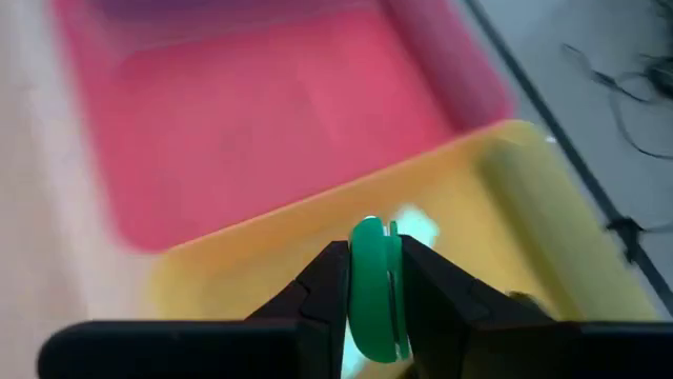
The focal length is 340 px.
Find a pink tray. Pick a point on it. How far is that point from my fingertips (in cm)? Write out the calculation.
Where the fingertips would meet: at (370, 248), depth ≈ 10.9 cm
Pink tray: at (256, 101), depth ≈ 27.5 cm
Ahead = object depth - fingertip depth = 27.5 - 10.9 = 16.6 cm
Right of the fingertips ≈ -7.7 cm
Down from the fingertips ≈ -9.1 cm
Total distance = √(ahead² + right² + down²) = √(16.6² + (-7.7)² + (-9.1)²) = 20.4 cm
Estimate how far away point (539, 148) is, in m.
0.231
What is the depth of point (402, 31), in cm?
31.1
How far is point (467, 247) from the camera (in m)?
0.267
